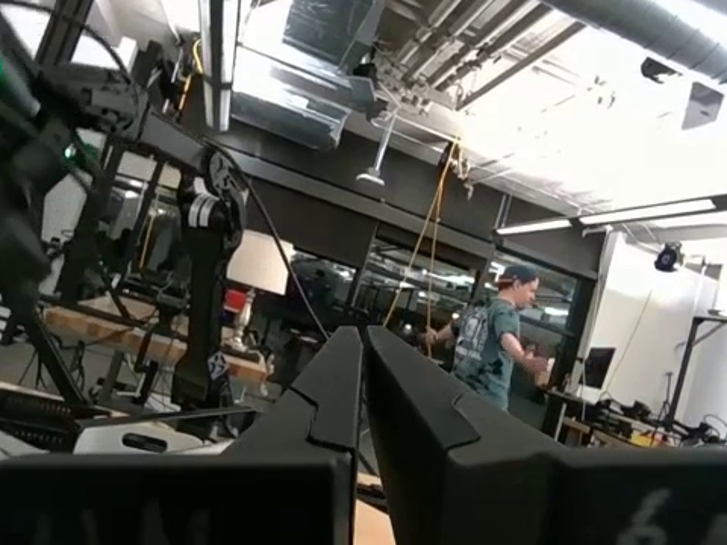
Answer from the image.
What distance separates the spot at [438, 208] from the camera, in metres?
Roughly 5.245m from the viewpoint.
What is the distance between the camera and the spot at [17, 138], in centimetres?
Roughly 34.3cm.
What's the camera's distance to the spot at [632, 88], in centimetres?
Estimated at 348.0cm.
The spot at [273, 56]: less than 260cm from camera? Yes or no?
no
